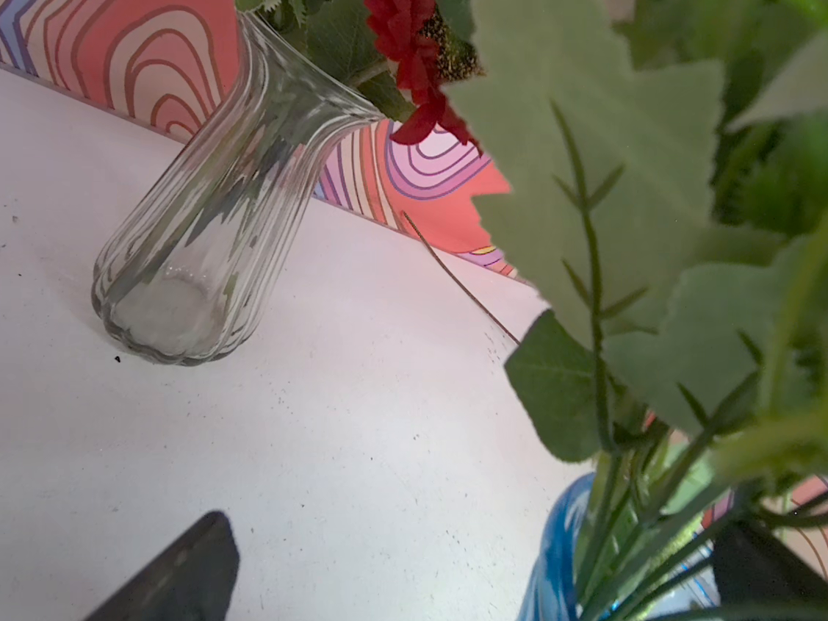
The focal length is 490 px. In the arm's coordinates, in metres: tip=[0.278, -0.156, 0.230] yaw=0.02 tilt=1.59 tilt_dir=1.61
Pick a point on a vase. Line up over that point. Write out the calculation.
Vase: pixel (187, 267)
Going straight down, the gripper lands at: (472, 541)
Gap right in the picture ≈ -0.103 m
Gap up in the picture ≈ 0.202 m
Picture right, in the arm's axes = (cos(yaw), sin(yaw)) = (cos(0.02), sin(0.02)) = (1.000, 0.020)
Picture up, in the arm's axes = (-sin(yaw), cos(yaw)) = (-0.020, 1.000)
Move = gap right × picture right + gap up × picture up = -0.103 × (1.000, 0.020) + 0.202 × (-0.020, 1.000) = (-0.107, 0.200) m
New position = tip + move = (0.278, -0.156) + (-0.107, 0.200) = (0.171, 0.044) m
Length of the move = √((-0.107)² + 0.200²) = 0.227 m
Lined up before the move (within 0.02 m)? 0.227 ≥ 0.02, so no
